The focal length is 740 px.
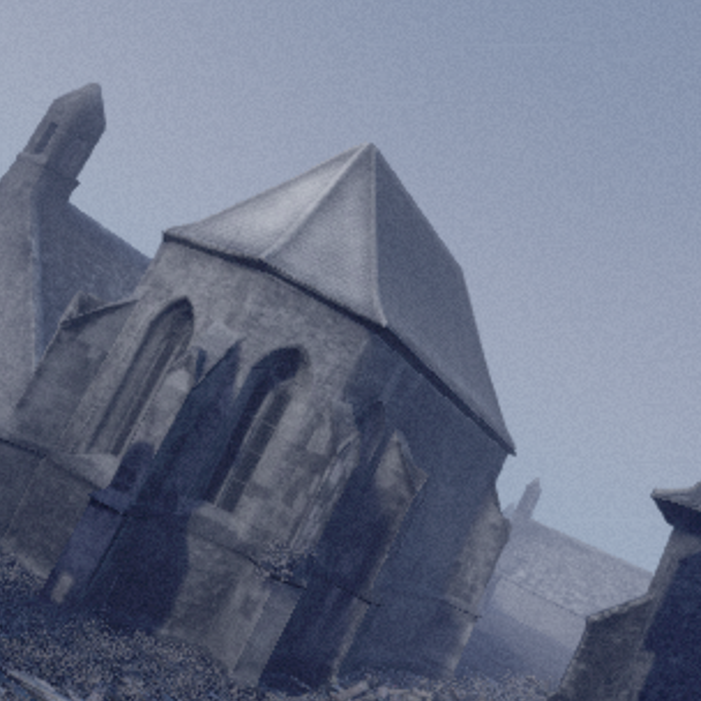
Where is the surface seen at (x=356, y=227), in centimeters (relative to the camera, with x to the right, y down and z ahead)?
(20, -279, 1713)

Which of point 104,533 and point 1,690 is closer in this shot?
point 1,690

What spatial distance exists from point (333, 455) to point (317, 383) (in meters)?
1.67

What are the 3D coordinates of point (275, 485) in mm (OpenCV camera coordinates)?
(-1455, 2760, 15005)

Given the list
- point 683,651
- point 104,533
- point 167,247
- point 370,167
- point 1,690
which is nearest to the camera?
point 1,690

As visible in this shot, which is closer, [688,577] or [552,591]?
[688,577]

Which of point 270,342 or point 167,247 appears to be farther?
point 167,247

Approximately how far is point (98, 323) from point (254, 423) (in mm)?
3865

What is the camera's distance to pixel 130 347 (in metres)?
15.9

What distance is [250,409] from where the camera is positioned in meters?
15.4

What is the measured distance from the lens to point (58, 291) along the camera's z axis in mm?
25108

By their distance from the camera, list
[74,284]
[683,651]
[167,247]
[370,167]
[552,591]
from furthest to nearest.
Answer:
[552,591]
[74,284]
[370,167]
[167,247]
[683,651]

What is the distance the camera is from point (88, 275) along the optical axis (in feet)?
88.8

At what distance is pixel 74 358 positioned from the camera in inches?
622

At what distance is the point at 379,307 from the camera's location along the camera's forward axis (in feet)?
52.5

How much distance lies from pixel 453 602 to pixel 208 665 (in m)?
10.7

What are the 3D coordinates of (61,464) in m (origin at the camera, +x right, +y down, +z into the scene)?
(-5.71, 2.33, 15.28)

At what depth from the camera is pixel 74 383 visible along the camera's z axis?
51.9ft

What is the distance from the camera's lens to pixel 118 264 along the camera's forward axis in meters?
29.3

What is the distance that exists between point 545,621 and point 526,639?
13.8 metres

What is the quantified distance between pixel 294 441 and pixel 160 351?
352 centimetres

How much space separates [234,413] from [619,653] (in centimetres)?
980

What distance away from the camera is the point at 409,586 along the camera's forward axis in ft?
67.9
